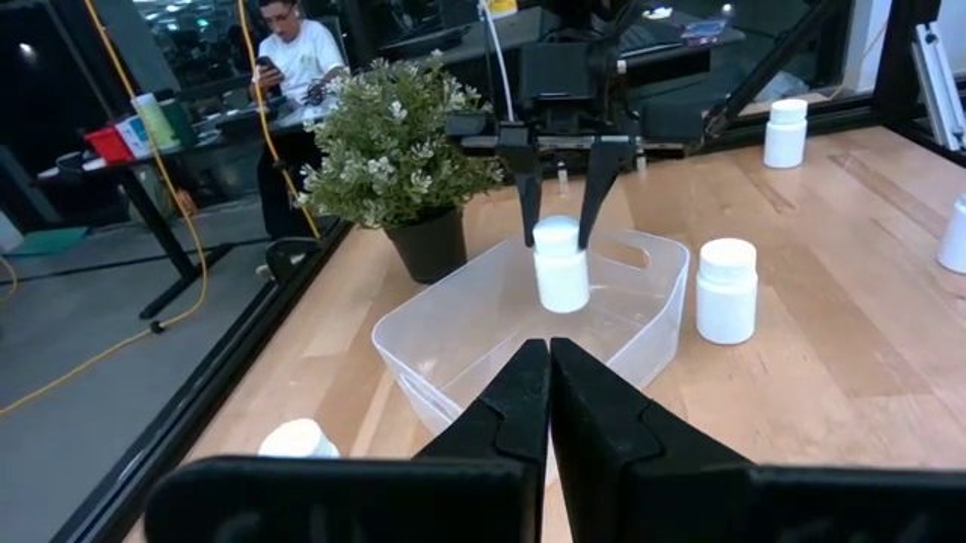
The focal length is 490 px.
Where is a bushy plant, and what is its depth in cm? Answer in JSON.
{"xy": [394, 175], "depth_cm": 41.1}
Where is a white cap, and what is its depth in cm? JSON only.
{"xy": [729, 255], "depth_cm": 33.4}
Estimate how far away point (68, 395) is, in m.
2.00
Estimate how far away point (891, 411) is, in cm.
28.5
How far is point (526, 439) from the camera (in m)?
0.06
